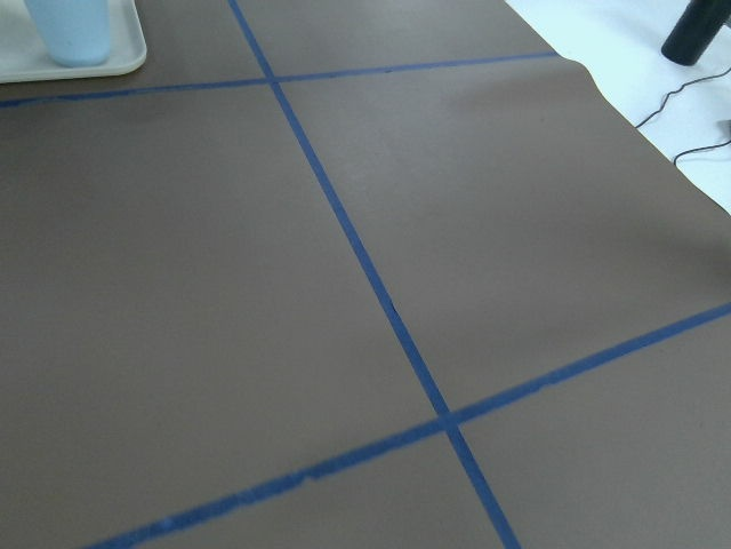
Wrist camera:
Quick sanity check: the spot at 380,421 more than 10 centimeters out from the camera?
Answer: yes
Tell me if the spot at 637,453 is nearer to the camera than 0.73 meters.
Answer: yes
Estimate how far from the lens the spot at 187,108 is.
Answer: Around 51.7 centimeters.
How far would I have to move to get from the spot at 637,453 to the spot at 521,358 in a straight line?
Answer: Around 10.1 centimeters.
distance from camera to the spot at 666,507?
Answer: Estimated at 35.1 centimeters.
